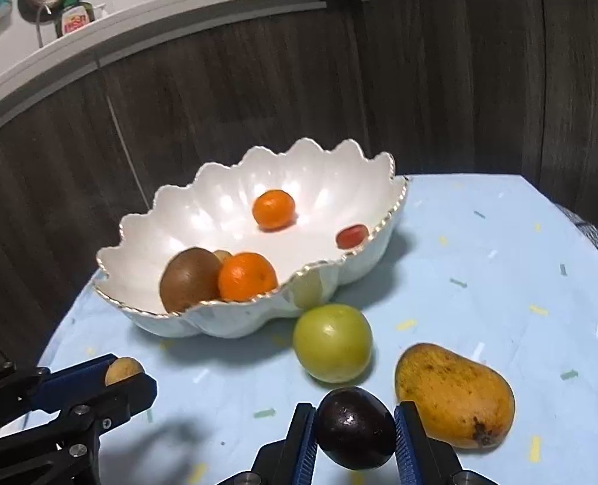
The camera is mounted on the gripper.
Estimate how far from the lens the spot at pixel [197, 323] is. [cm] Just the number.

21.0

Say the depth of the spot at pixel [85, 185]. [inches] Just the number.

19.6

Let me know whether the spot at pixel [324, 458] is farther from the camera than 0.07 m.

Yes

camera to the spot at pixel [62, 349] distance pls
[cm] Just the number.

30.3

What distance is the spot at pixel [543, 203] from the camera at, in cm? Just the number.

31.5

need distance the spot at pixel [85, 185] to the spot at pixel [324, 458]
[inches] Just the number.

20.9

